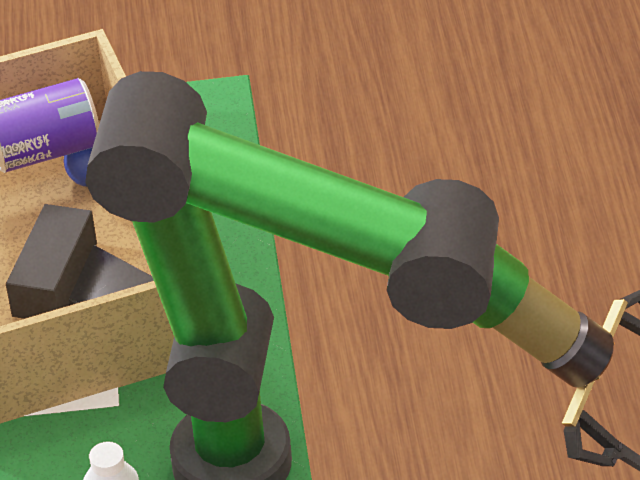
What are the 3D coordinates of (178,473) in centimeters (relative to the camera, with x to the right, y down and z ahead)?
(-13.3, 22.0, 228.1)

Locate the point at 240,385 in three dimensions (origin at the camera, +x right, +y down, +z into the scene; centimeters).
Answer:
(-7.1, 13.0, 216.8)

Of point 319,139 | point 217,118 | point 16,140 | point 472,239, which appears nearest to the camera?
point 472,239

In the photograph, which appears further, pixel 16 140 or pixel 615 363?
pixel 615 363

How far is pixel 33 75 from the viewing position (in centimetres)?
261.3

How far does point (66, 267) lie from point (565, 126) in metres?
1.706

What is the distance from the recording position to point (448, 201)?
6.734 feet

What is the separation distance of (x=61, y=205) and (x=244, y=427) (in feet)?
1.502

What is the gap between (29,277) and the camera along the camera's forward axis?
2.443 m

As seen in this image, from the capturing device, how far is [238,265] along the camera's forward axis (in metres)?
2.516

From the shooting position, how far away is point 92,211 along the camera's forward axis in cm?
258.2

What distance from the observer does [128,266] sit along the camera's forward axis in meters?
2.507

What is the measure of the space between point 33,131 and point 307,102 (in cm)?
161.1

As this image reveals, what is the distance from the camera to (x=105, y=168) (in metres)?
2.003

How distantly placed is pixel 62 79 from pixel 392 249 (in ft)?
2.336

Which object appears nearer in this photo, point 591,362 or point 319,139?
point 591,362

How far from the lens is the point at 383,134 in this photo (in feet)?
13.192

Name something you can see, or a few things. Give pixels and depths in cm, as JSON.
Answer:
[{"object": "block", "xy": [51, 261], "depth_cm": 245.8}]
